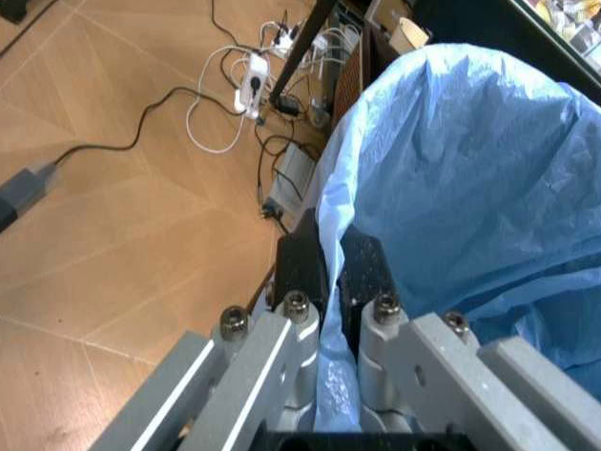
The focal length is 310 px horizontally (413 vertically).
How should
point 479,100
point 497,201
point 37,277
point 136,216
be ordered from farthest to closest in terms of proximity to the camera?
point 136,216 → point 37,277 → point 497,201 → point 479,100

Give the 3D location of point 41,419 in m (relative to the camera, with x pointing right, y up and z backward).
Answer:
(-0.499, -0.280, -0.583)

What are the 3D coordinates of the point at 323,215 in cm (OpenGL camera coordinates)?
(0.8, 0.2, -10.2)

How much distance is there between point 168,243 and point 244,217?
0.250 m

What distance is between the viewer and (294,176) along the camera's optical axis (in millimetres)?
1127

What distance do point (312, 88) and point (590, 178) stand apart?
142.8cm

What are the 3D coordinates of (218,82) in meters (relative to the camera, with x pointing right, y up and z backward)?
(-0.326, 0.430, -1.229)

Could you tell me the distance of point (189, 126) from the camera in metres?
1.060

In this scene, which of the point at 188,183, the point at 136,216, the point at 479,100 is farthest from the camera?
the point at 188,183

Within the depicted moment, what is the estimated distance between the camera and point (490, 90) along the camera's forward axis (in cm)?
15.3

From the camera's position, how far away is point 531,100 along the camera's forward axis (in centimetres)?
15.5

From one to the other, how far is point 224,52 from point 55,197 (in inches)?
32.02

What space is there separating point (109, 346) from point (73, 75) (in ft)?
2.148

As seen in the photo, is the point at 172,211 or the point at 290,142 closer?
the point at 172,211

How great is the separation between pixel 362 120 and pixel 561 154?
0.133m

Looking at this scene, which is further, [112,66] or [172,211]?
[112,66]

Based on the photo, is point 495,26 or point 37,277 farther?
point 37,277

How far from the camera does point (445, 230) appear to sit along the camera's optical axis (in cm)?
20.1

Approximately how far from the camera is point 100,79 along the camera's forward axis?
0.968 m

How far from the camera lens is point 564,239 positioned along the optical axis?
18.0 centimetres

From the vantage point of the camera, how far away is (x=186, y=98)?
3.635 ft

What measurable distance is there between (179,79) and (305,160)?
51.9cm

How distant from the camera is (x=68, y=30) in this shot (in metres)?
0.989
